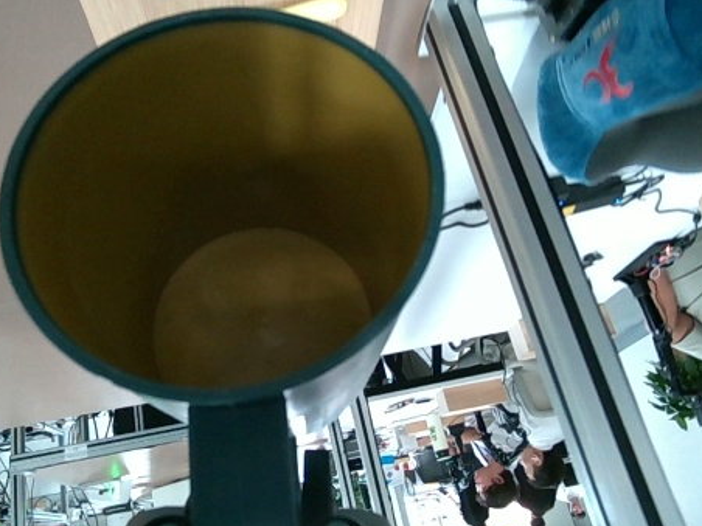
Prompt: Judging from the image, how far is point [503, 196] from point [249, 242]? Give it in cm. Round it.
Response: 31 centimetres.

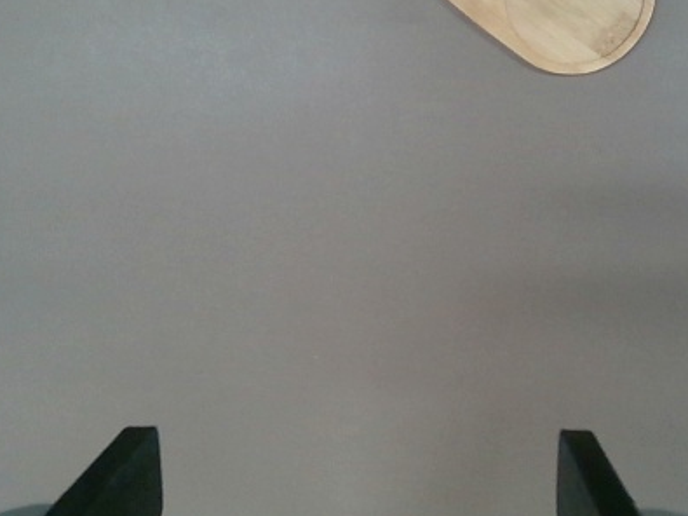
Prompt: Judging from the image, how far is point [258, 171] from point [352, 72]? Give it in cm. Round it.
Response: 13 centimetres.

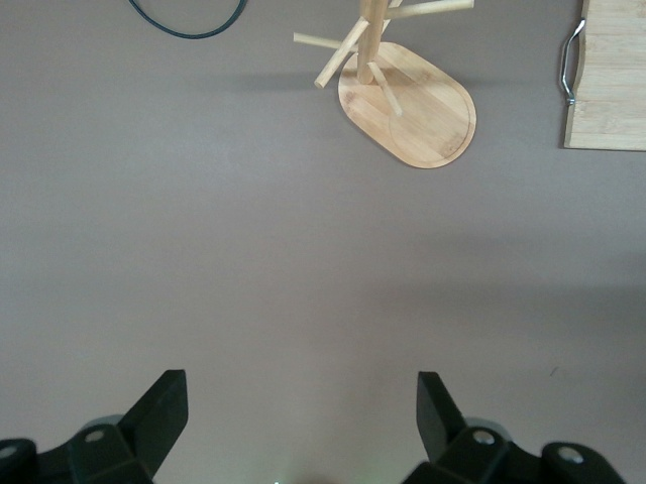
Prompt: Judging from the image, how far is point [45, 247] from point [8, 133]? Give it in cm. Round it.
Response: 19 centimetres.

